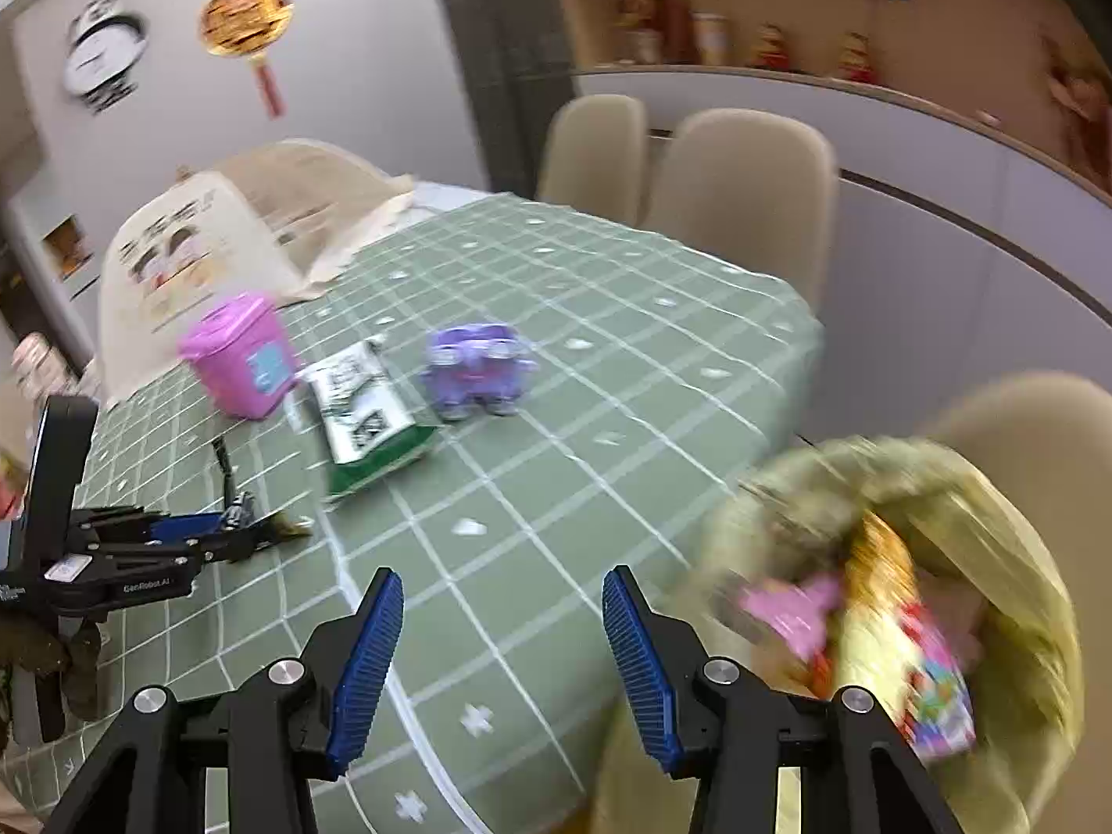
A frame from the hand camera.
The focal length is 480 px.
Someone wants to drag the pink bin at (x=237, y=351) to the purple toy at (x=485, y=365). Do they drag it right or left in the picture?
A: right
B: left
A

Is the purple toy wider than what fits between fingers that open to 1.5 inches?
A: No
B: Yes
B

